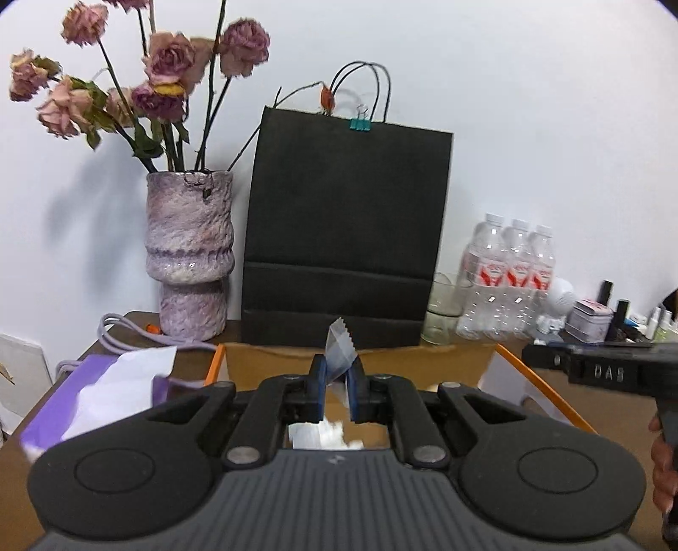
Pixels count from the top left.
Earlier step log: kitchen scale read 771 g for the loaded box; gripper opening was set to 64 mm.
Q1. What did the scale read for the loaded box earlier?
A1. 771 g

Q2. Need to know how much deeper the point at column 557, row 224 is than the point at column 232, row 158. (in mm) Leave out the unit.
A2. 87

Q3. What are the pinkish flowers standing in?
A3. A rough, textured vase

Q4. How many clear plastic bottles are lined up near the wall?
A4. There are three clear plastic bottles.

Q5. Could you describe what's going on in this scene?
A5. A black gripper reaches over a cluttered brown tabletop towards an open box with orange edges and some white scraps inside. Behind it are a tall textured vase of dried-looking pink flowers, a large black paper bag, and some clear plastic bottles against a white wall. On the right, a hand is beside another black device with white lettering on it.

Q6. what is distance of the point at column 458, row 154 to the camera
(in mm) Leave out the unit.
A6. 482

Q7. Along the viewing direction, how far away is the point at column 377, row 410 in mm? Leave out the unit.
A7. 94

Q8. Which is nearer to us in this shot, the point at column 210, row 371 or the cardboard box at column 487, row 360?
A8. point at column 210, row 371

